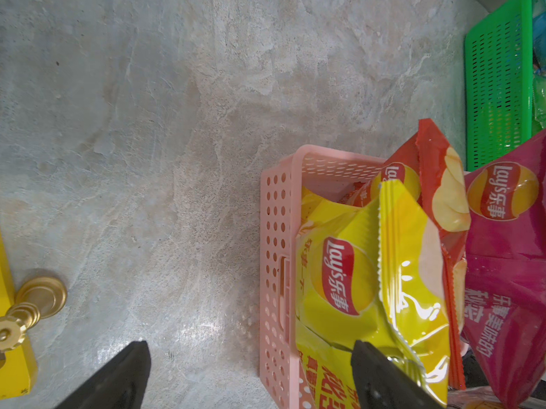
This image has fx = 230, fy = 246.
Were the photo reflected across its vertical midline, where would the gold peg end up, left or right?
Right
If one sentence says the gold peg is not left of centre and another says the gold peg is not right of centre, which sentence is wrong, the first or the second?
The first
